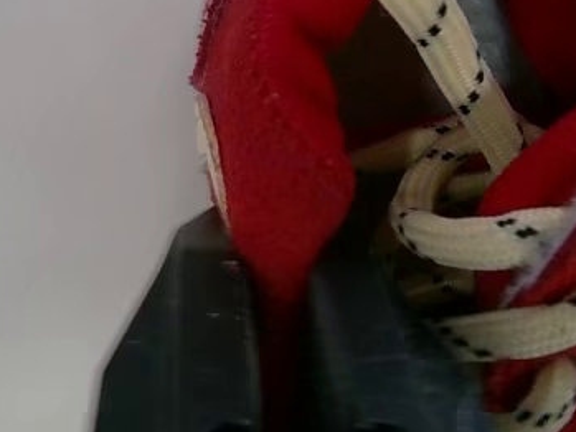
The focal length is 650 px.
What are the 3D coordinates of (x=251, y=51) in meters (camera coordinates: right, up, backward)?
(-0.004, 0.017, -0.066)

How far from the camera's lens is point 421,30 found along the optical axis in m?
0.071

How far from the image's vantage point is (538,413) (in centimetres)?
7.9

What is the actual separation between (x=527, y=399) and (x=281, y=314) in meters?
0.030

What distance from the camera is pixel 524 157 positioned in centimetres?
7.2

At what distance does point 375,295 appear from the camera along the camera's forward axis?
0.070m

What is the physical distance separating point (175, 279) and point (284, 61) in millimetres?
25

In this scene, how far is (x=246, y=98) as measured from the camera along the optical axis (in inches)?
2.64

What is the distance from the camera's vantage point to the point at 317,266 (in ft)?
0.233

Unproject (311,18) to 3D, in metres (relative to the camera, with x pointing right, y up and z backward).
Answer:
(0.002, 0.021, -0.068)

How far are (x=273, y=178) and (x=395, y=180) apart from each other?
27 millimetres

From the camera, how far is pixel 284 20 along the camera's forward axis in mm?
67

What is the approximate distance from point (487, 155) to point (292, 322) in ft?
0.101

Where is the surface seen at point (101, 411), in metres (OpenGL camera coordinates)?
(-0.017, -0.018, -0.060)

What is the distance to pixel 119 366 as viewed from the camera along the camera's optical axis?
0.061 meters

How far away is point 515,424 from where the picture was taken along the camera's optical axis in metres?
0.079

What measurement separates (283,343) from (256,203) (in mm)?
17
